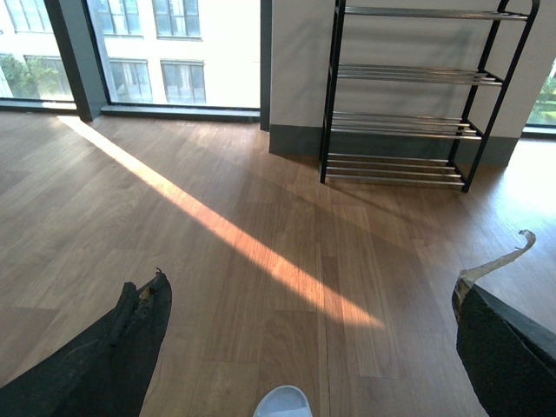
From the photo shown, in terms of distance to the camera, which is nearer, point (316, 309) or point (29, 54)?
point (316, 309)

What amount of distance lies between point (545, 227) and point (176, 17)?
1.564 m

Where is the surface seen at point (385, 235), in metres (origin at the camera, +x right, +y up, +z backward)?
(0.281, -0.058, -0.907)

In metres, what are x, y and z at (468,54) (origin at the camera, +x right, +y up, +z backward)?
(0.607, 0.506, -1.091)

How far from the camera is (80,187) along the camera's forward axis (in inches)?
43.36

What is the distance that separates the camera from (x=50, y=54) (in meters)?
1.617

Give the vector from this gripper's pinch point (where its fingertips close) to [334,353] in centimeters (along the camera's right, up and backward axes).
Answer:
(9.3, -23.2, -52.5)

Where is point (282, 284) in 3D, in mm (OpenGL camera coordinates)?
(11, -154, -758)

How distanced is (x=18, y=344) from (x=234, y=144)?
0.964 meters

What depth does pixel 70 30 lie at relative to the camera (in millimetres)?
1447

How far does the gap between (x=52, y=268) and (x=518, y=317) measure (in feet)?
3.027

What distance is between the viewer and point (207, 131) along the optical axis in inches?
59.10

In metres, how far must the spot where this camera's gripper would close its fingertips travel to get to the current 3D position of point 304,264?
0.718

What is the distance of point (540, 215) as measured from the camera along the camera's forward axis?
1008 millimetres

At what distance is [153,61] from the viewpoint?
159.0 centimetres

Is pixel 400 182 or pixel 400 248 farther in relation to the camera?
pixel 400 182

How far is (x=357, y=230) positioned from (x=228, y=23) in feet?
3.590

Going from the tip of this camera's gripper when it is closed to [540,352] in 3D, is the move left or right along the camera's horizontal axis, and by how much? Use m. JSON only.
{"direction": "right", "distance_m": 0.044}

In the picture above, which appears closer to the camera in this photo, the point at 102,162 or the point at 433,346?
the point at 433,346

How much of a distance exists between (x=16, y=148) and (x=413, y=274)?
1493mm

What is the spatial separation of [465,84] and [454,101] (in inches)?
2.38

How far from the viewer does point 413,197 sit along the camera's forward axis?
1076 millimetres

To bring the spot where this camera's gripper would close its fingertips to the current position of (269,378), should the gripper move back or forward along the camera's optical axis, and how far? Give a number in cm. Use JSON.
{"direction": "forward", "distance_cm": 48.7}

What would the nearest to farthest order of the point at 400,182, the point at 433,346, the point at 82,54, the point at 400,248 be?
the point at 433,346 < the point at 400,248 < the point at 400,182 < the point at 82,54

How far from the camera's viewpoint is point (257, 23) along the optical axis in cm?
146.3

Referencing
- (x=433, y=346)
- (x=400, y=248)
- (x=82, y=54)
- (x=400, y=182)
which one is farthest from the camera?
(x=82, y=54)

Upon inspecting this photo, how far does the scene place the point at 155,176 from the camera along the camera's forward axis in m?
1.158
